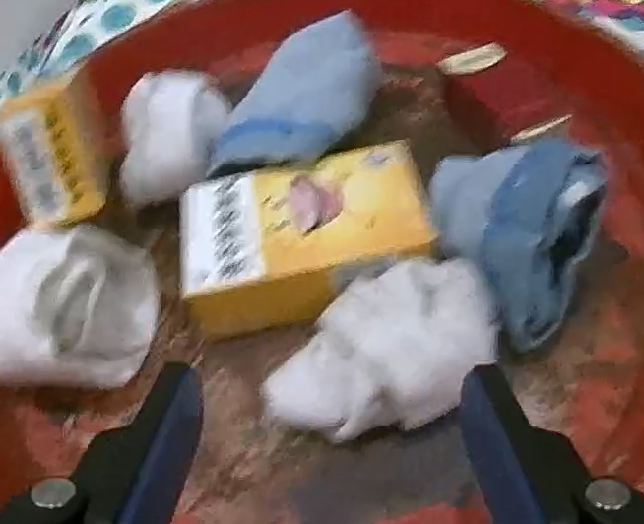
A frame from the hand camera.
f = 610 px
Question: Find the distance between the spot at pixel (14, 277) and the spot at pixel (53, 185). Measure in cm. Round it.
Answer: 5 centimetres

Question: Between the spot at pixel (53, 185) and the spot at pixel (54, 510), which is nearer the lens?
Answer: the spot at pixel (54, 510)

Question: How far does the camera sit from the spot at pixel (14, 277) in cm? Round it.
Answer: 19 centimetres

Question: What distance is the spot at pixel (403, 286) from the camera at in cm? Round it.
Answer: 19 centimetres

